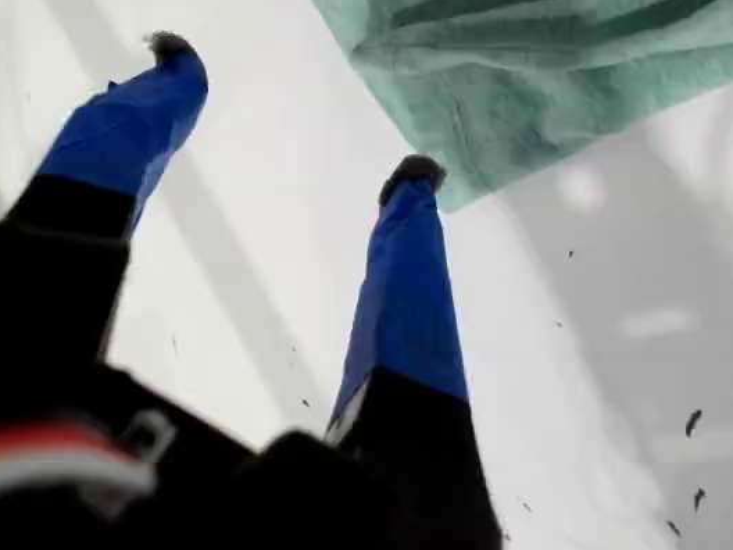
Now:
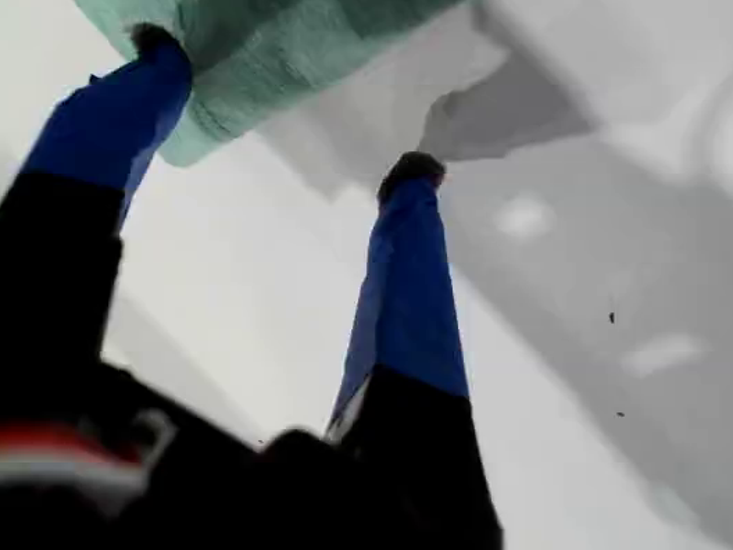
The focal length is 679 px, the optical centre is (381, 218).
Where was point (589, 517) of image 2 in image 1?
[549, 418]
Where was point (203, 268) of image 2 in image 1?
[306, 178]
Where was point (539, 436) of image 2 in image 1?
[532, 348]
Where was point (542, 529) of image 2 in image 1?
[510, 426]
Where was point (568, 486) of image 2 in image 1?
[541, 391]
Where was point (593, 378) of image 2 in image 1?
[585, 308]
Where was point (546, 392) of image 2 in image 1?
[548, 314]
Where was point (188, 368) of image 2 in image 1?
[255, 259]
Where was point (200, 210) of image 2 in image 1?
[324, 132]
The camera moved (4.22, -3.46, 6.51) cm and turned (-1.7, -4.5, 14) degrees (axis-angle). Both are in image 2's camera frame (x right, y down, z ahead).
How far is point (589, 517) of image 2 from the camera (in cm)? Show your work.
In image 1: (549, 418)
Lens distortion: small
With the camera's turn undone = (549, 418) rotated by (1.7, 4.5, -14) degrees = (647, 347)
Shift in y = 347 - 517 = -170 px
Pixels from centre = 347 - 218 = 129 px
Depth = (focal length · move down - pixels from centre · move ahead) / shift = (679 · (-3.46) - 129 · 6.51) / (-170) = (-2349.34 - 839.79) / (-170) = -3189.13 / (-170) = 18.8 cm
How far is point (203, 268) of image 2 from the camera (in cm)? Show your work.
In image 1: (306, 178)
Lens distortion: small
With the camera's turn undone = (306, 178) rotated by (1.7, 4.5, -14) degrees = (349, 171)
Shift in x = 349 - 203 = 146 px
Pixels from centre = 349 - 381 = -32 px
Depth = (focal length · move right - pixels from centre · move ahead) / shift = (679 · 4.22 - (-32) · 6.51) / 146 = (2865.38 - (-208.32)) / 146 = 3073.7 / 146 = 21.1 cm
